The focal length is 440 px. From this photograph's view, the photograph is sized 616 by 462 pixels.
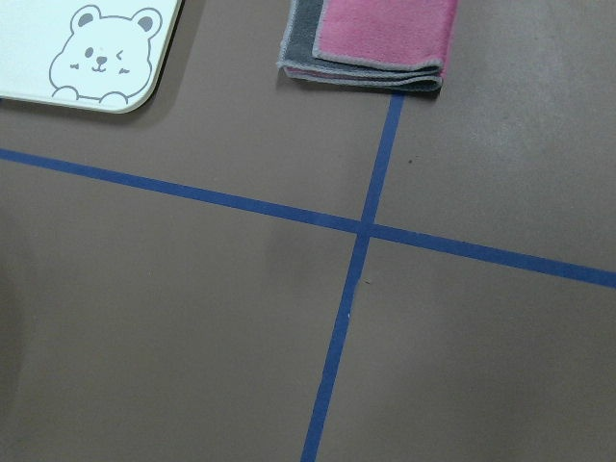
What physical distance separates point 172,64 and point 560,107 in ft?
1.047

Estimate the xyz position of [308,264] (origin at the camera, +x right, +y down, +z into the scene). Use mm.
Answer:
(0, 26, 333)

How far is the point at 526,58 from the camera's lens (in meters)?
0.325

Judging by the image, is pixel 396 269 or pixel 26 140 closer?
pixel 396 269

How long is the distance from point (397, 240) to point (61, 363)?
0.292 metres

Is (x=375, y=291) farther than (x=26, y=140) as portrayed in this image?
No

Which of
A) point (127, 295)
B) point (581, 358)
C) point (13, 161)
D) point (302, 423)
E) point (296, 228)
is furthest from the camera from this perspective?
point (13, 161)

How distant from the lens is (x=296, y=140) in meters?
0.356

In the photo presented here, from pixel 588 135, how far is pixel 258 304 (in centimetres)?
26.3

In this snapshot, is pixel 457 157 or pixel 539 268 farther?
pixel 457 157

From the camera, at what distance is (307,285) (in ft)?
1.084

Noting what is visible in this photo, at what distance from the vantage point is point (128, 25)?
1.382 ft

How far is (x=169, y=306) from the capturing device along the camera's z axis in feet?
1.161

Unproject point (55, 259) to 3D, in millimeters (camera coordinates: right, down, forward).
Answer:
(-222, 26, 389)

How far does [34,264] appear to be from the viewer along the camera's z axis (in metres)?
0.393

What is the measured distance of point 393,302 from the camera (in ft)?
1.028

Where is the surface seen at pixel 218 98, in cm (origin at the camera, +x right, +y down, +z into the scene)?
(-7.7, -11.2, 38.1)

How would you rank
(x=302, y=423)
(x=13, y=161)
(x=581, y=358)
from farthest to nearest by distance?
1. (x=13, y=161)
2. (x=302, y=423)
3. (x=581, y=358)

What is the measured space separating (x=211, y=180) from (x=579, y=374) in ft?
0.975

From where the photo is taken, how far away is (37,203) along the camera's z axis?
406 millimetres

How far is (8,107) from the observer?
1.441ft

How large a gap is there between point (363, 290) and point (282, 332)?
6.8cm

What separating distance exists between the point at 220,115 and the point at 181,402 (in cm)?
23.3
